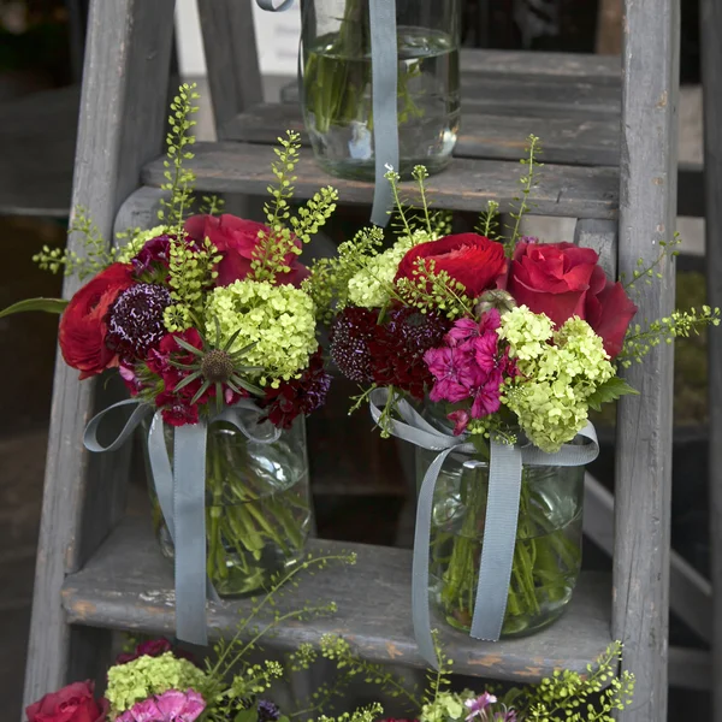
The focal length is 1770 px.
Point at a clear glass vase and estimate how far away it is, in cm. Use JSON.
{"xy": [532, 548], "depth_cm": 106.9}
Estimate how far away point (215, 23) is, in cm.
134.1
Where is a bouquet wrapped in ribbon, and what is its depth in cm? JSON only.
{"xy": [487, 396], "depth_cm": 97.9}
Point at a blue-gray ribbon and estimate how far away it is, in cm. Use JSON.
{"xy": [495, 514], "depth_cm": 101.9}
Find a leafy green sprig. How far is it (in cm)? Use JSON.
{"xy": [283, 215], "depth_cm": 104.3}
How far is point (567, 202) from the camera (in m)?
1.059
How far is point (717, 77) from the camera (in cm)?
124.4
